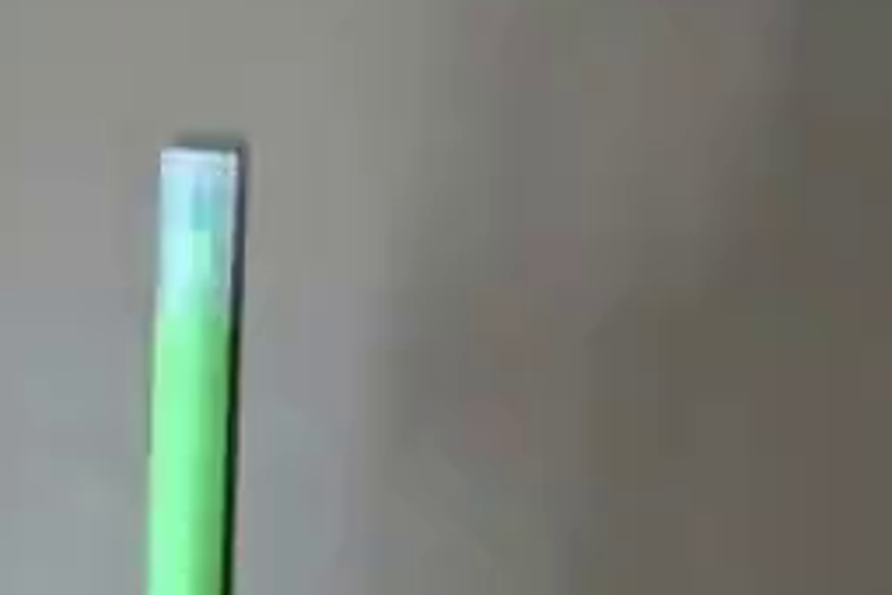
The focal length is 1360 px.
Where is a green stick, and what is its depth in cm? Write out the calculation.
Location: (194, 463)
Endpoints: (149, 463), (237, 466)
Apparent size = sqrt((237 - 149)^2 + (466 - 463)^2) = 88 px
Real size ≈ 1.8 cm
Distance = focal length * real size / apparent size = 1360 * 1.8 / 88 = 27.8 cm
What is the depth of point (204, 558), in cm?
28.4
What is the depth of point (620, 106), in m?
0.27
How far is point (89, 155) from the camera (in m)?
0.28
